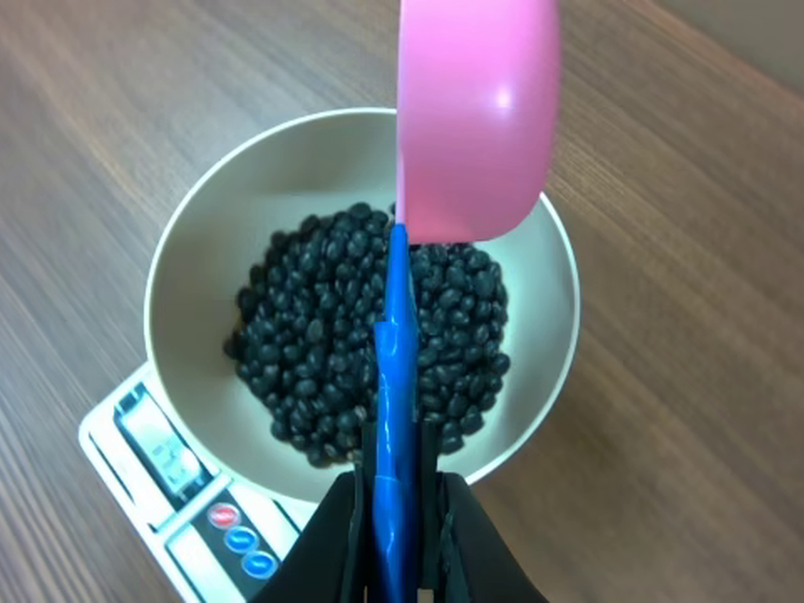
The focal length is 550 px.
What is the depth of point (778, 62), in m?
0.362
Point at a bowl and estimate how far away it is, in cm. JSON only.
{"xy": [314, 166], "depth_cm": 25.9}
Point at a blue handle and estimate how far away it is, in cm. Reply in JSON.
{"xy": [396, 332], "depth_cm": 9.6}
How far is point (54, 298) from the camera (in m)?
0.325
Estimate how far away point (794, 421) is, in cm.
28.5
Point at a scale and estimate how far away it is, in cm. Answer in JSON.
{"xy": [216, 530], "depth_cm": 25.8}
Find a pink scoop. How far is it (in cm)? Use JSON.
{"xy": [481, 44], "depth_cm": 10.4}
